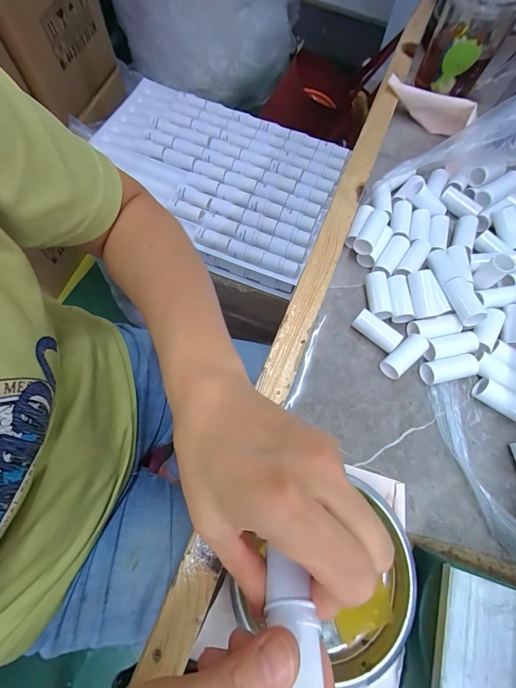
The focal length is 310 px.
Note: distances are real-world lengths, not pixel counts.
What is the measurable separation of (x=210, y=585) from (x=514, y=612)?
0.642ft

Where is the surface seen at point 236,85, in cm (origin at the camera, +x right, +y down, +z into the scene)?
(-7.9, -96.1, 115.5)

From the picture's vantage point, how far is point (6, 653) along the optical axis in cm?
28.2

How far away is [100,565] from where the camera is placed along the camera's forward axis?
31.1 centimetres

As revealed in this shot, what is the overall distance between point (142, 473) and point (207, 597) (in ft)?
0.724

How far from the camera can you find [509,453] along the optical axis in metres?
0.277

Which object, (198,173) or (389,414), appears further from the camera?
(198,173)

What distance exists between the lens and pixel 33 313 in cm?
21.2

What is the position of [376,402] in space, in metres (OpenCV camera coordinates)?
(0.110, 0.054, 0.290)

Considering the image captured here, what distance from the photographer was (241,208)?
507 mm

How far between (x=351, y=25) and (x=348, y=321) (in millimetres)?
1625

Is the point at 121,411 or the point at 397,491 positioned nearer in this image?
the point at 397,491

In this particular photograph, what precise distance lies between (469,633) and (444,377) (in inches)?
7.12

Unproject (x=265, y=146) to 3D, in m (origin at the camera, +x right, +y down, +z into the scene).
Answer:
(0.013, -0.352, 0.553)

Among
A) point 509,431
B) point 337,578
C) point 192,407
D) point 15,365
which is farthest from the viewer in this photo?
point 509,431

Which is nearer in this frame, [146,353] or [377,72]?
[146,353]

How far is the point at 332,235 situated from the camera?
319mm

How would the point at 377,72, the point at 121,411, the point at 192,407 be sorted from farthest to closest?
1. the point at 377,72
2. the point at 121,411
3. the point at 192,407

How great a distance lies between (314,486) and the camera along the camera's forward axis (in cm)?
12.6

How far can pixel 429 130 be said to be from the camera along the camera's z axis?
1.372ft

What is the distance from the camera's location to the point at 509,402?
278 mm

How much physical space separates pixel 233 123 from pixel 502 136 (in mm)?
433

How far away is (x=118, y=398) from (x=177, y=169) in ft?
1.355
